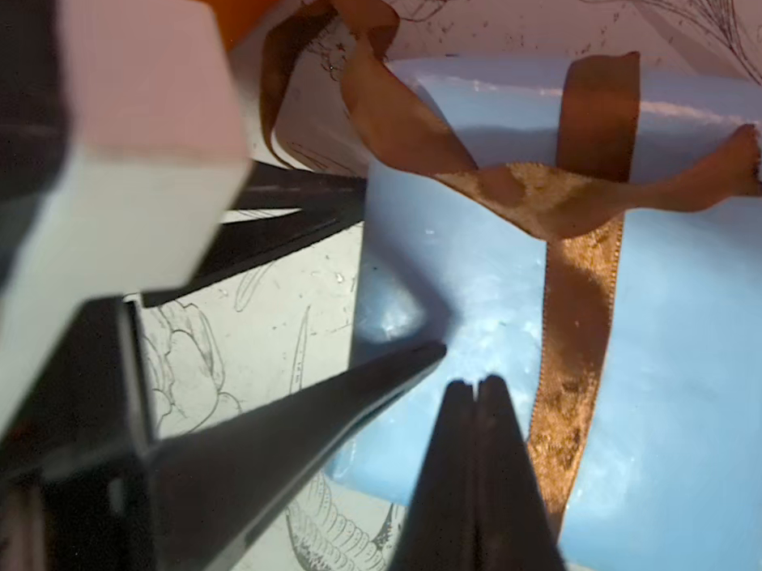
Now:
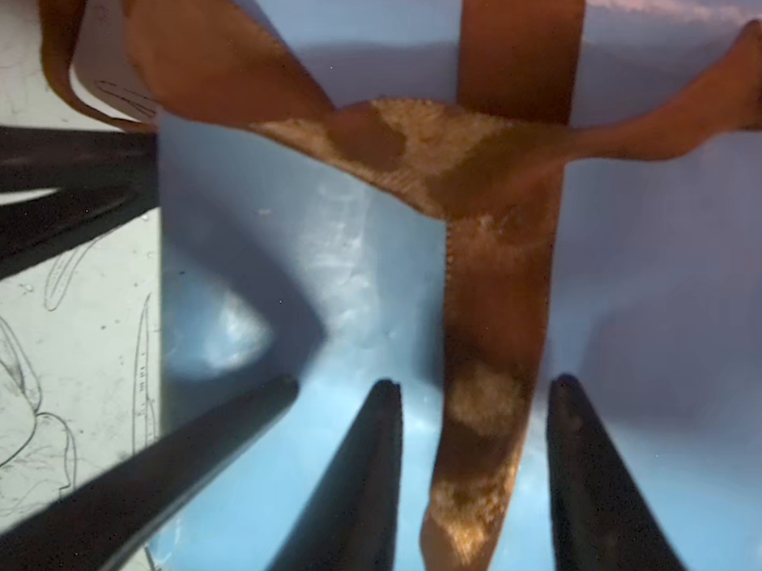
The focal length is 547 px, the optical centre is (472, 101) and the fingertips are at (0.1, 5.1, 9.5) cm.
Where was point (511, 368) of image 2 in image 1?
[585, 350]
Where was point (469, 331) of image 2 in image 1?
[558, 322]
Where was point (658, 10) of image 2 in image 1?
[687, 116]
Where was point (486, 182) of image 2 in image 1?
[574, 217]
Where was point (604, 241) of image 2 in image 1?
[651, 269]
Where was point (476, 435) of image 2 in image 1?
[561, 394]
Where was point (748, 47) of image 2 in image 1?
[742, 141]
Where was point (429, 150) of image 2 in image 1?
[539, 195]
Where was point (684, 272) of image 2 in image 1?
[707, 295]
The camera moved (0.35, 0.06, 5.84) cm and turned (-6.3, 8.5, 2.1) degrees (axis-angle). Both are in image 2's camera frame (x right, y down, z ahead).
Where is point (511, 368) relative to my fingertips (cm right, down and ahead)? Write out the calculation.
In image 1: (585, 350)
Lens distortion: small
Without the rotation = (585, 350) rotated by (6.3, -8.5, -2.1) degrees = (507, 274)
Disparity in y = 274 - 368 = -94 px
Pixels from centre = 274 - 101 = 173 px
Depth = (focal length * move down - pixels from centre * move ahead) / disparity = (547 * 0.06 - 173 * 5.84) / (-94) = (32.82 - 1010.32) / (-94) = -977.5 / (-94) = 10.4 cm
Right of the camera ~ 0.7 cm
Down from the camera ~ 4.7 cm
From the fingertips = (right, down, depth) - fingertips = (0.7, 4.7, 10.4) - (0.1, 5.1, 9.5) = (0.6, -0.4, 0.9) cm
Is that point where the fingertips would close? maybe
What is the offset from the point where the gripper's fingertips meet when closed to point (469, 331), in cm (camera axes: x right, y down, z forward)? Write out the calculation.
In image 1: (558, 322)
Lens distortion: small
Without the rotation = (558, 322) rotated by (6.3, -8.5, -2.1) degrees = (481, 251)
Disparity in y = 251 - 331 = -80 px
Pixels from centre = 251 - 101 = 150 px
Depth = (focal length * move down - pixels from centre * move ahead) / disparity = (547 * 0.06 - 150 * 5.84) / (-80) = (32.82 - 876) / (-80) = -843.18 / (-80) = 10.5 cm
Right of the camera ~ -0.1 cm
Down from the camera ~ 4.1 cm
From the fingertips = (right, down, depth) - fingertips = (-0.1, 4.1, 10.5) - (0.1, 5.1, 9.5) = (-0.2, -1.0, 1.0) cm
Is that point where the fingertips would close? maybe
